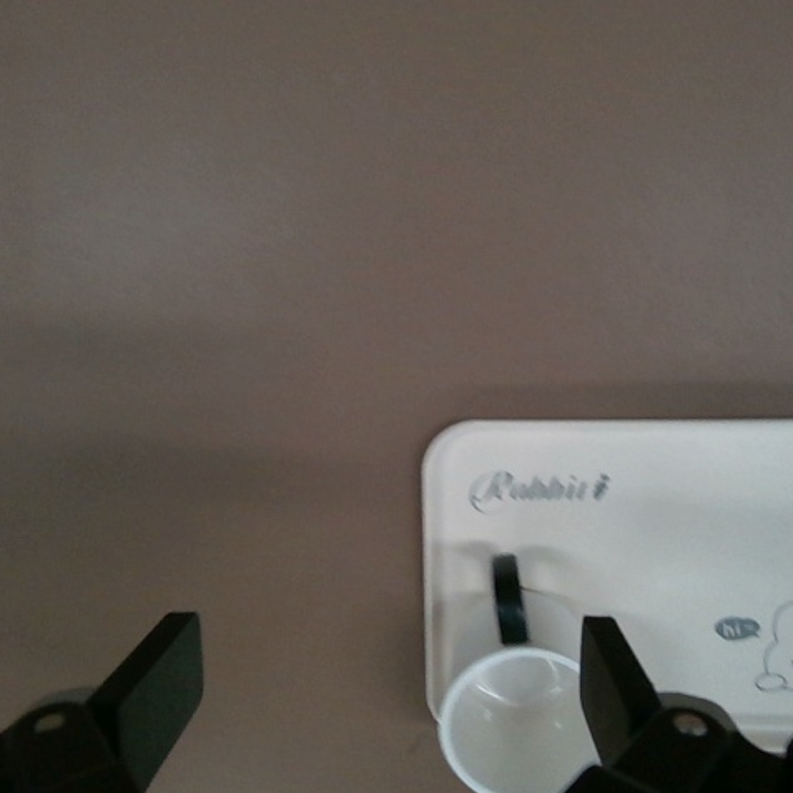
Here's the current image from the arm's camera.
Would a 10 cm advance of the TCP along its approach vector fall short of the cup at (516,740)? yes
What is the Euclidean distance from the gripper fingertips to the tray at (752,549) in centimeters? Number only. 32.4
Is the cup at (516,740) left or right of the gripper, and by how much in centimeters? Number only. Count right as positive. 6.1
Please report the up or down distance, in the wrist camera image, between the gripper's pointing line and the cup at (516,740). Measure in centimeters. Number only. Positive means up. -15.9
